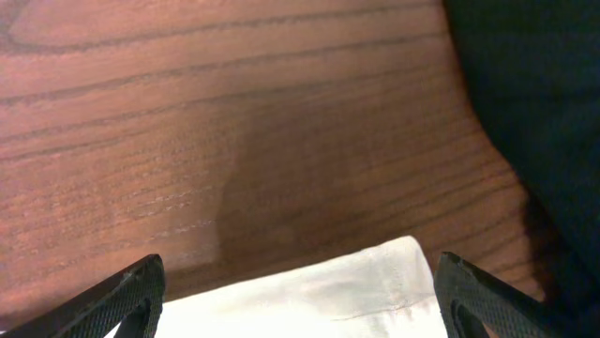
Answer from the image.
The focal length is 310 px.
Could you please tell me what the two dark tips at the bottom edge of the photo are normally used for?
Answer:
Gripping and picking up objects
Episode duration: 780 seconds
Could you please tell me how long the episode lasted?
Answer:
780 seconds
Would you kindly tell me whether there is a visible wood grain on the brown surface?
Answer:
Yes, there is
How far away from the viewer does the surface at [567, 62] sit? Answer in a sentence.
Answer:
The distance between the lens and the surface at [567, 62] is 10.6 cm.
The dark cloth @ [534, 112] and the surface at [177, 181]: distance? Answer in a sentence.
Answer:
Measured point to point, the dark cloth @ [534, 112] and the surface at [177, 181] are 14.6 cm apart.
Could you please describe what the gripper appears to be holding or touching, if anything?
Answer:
A white, cloth-like item lies between the gripper's tips, but it isn't clear whether they are touching it.
